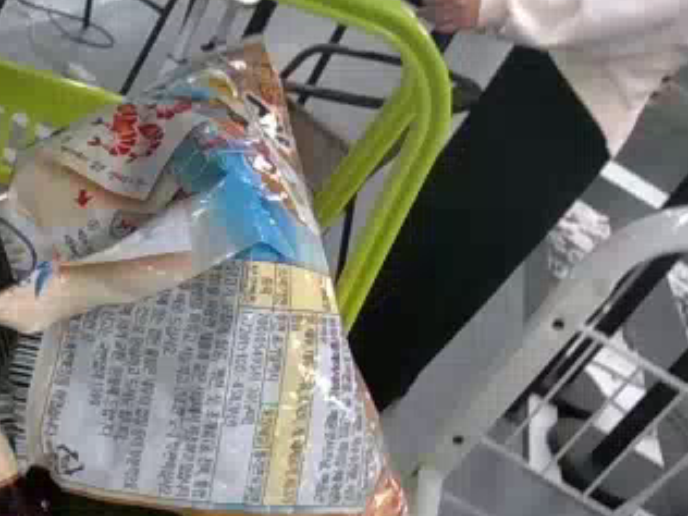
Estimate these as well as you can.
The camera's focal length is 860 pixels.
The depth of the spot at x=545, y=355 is 0.37 m.
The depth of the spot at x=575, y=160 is 1.73 m.
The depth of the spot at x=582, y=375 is 2.88 m.
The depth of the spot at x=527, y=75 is 1.70 m.
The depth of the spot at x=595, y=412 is 2.68 m.
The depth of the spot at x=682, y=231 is 0.34 m.
